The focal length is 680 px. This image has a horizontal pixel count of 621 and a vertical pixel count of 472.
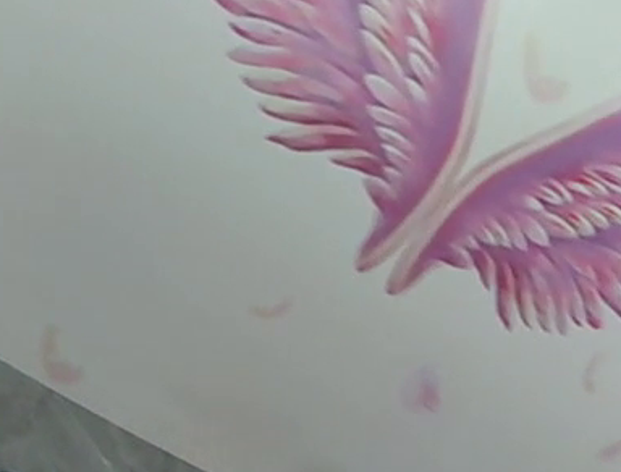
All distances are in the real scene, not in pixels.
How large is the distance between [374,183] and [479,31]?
0.550ft

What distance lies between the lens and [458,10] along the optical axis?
556 millimetres

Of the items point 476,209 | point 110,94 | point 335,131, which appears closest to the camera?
point 110,94

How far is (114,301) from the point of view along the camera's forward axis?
585mm

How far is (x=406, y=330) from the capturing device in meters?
0.659

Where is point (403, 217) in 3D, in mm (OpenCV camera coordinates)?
(85, -17, 614)

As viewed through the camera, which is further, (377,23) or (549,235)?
(549,235)

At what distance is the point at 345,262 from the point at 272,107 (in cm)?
15.6

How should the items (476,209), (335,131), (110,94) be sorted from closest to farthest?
(110,94), (335,131), (476,209)

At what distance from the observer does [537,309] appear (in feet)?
2.247

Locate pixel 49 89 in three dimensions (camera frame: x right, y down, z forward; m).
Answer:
(-0.205, -0.120, 0.508)

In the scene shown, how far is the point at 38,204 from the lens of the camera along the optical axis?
53.9cm

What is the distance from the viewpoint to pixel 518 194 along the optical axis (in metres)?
0.631

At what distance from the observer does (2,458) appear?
48.2 centimetres

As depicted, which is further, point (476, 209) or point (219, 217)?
point (476, 209)

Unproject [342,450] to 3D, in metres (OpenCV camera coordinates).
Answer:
(0.039, 0.224, 0.698)

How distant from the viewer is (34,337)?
58.2cm

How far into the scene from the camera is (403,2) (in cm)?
54.4

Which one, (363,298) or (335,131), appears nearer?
(335,131)

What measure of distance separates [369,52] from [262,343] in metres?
0.281

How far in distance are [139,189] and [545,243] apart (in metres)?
0.398

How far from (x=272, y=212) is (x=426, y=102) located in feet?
0.545

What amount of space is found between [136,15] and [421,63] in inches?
9.44
